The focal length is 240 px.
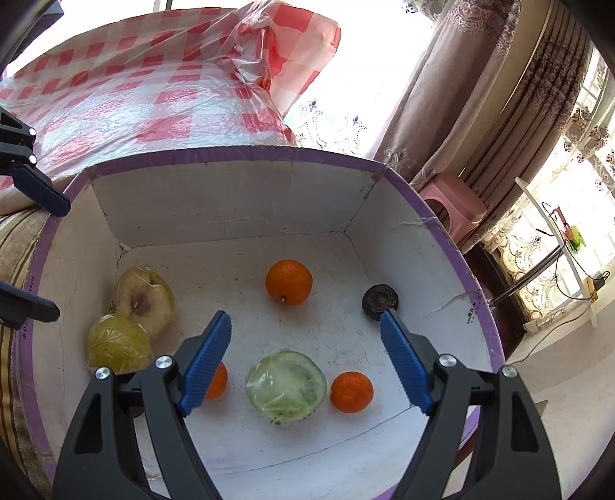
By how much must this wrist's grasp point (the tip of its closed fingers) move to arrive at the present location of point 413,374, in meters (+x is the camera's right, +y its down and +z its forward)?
(0.038, 0.008, -0.057)

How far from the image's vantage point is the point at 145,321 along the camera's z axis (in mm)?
156

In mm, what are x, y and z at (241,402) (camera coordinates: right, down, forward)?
(-56, 127, 167)

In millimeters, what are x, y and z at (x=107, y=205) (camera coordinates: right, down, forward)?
(-184, -43, 158)

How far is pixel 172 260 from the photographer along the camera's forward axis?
22.4 cm

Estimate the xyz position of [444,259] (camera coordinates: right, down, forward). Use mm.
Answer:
(129, 6, 194)

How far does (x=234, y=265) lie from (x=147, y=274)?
0.315 ft

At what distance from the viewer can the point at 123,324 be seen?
0.435 feet

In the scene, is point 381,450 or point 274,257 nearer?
point 381,450

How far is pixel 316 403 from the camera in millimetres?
157

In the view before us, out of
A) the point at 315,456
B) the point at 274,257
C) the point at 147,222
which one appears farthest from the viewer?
the point at 274,257

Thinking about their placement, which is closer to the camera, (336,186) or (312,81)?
(336,186)

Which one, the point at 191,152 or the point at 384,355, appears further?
the point at 384,355

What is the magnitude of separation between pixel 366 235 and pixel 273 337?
16.1cm

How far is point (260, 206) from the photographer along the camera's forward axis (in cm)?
23.9

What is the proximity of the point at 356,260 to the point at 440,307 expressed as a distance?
0.12 metres

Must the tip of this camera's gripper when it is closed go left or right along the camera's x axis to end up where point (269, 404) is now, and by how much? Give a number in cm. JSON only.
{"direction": "left", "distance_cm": 2.8}

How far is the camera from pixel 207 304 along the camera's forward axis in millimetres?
211

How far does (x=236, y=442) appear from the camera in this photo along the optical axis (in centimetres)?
14.4

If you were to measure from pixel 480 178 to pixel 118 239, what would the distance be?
1.50m

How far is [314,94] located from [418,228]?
89.8cm

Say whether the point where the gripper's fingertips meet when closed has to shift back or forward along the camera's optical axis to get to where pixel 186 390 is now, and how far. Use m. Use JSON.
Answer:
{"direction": "back", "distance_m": 0.068}

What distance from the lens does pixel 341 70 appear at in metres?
0.72

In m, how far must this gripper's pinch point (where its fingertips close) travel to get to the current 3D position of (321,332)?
0.11

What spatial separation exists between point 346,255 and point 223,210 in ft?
0.51

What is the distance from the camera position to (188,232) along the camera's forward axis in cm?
23.1

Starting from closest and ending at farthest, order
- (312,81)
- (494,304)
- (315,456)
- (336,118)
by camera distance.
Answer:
(315,456) → (312,81) → (336,118) → (494,304)
